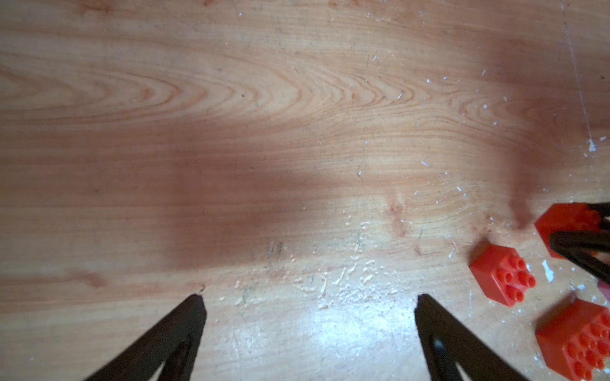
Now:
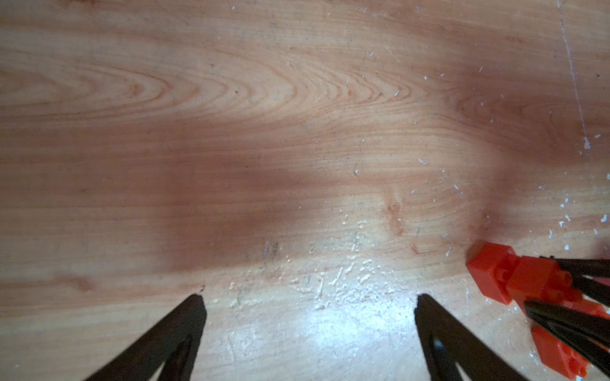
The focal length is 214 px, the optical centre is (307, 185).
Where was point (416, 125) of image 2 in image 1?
[419, 127]
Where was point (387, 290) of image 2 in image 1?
[390, 291]
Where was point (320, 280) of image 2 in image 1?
[324, 280]
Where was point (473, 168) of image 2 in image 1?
[476, 170]
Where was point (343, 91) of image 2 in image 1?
[347, 94]
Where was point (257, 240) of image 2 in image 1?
[262, 239]
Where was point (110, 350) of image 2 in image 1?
[120, 345]
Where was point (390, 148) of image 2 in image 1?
[393, 150]
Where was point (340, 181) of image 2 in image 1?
[344, 182]
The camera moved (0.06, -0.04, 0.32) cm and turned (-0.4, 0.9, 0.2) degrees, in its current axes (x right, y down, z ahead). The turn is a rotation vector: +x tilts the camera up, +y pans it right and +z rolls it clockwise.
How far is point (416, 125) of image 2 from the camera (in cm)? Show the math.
Same point in image 1: (419, 127)
Lens distortion: small
With the camera's turn undone = (419, 127) rotated by (0.4, -0.9, -0.2) degrees = (415, 125)
Disparity in x = 415 - 416 = -1 px, too small to triangulate
Depth: about 18.1 cm
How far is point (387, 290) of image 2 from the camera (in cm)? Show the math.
Same point in image 1: (390, 291)
Lens distortion: small, but non-square pixels can throw off triangulation
Depth: about 16.4 cm
